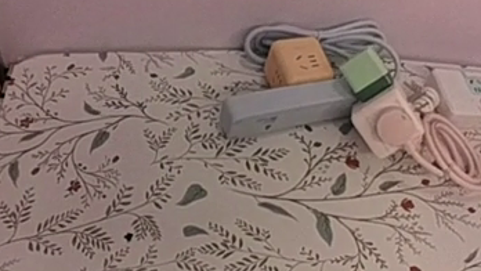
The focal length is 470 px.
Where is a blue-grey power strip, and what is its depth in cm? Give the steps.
Pixel: (272, 109)
Edges: (220, 120), (352, 95)
Size in pixels = sqrt((352 - 220)**2 + (120 - 95)**2) = 134 px
True size ~ 14.2 cm
Depth = focal length * true size / size in pixels = 470 * 14.2 / 134 = 49.8 cm
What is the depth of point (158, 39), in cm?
54.8
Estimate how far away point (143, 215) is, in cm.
43.0
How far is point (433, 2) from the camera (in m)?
0.541
